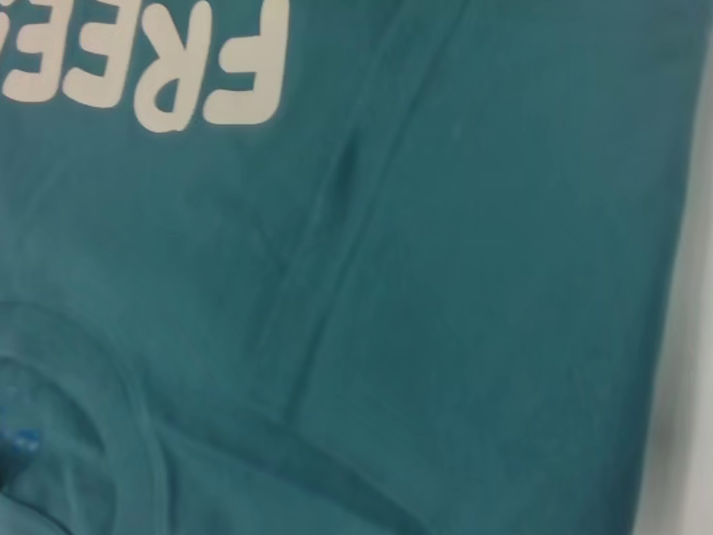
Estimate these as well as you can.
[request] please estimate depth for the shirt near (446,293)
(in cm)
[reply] 24.9
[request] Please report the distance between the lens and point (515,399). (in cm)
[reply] 23.4
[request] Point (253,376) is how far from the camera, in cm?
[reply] 27.7
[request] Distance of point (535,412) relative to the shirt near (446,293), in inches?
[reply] 1.7
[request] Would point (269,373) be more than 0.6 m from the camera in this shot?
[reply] no
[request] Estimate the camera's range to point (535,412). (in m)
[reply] 0.231
